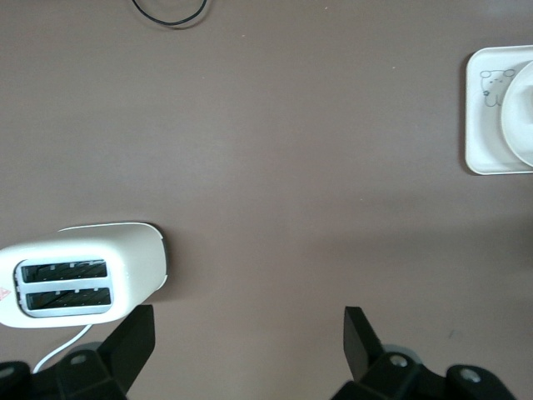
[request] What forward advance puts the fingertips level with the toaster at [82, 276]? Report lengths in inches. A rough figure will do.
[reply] 13 inches
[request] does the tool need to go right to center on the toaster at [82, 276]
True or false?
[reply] False
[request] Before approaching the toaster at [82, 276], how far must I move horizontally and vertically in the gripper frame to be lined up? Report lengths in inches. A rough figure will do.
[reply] Left: 11 inches, down: 3 inches
